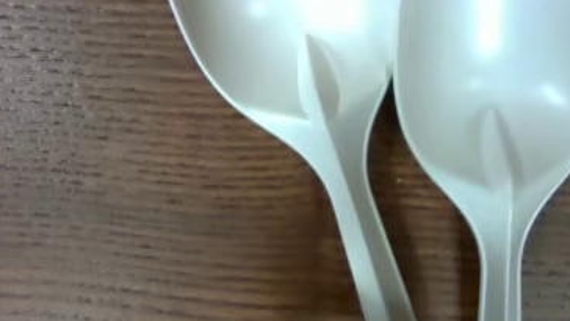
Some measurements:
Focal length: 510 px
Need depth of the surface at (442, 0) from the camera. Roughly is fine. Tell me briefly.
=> Close to 8cm.
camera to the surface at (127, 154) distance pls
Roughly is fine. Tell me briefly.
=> Close to 11cm.
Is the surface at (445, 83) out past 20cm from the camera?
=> no
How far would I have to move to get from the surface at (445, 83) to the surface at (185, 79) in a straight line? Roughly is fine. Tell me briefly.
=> ~5cm
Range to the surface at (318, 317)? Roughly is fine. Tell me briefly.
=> Depth: 11cm.
